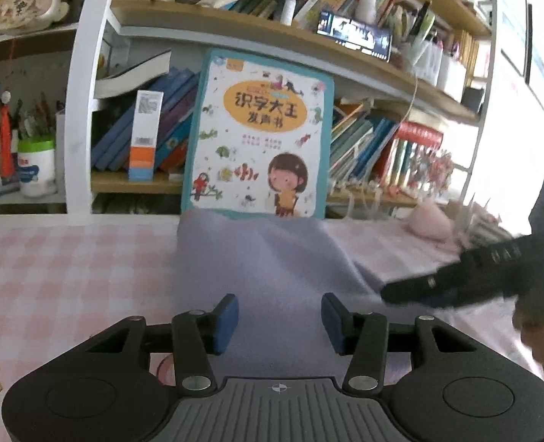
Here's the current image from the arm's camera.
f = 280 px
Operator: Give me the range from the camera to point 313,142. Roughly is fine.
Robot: About 47 cm from the camera.
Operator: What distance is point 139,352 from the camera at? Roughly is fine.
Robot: It's 7 cm away.
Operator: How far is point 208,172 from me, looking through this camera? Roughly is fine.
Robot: Close to 42 cm.
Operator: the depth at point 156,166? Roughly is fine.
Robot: 46 cm.
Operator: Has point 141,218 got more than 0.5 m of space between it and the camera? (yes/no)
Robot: no
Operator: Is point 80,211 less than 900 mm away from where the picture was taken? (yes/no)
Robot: yes
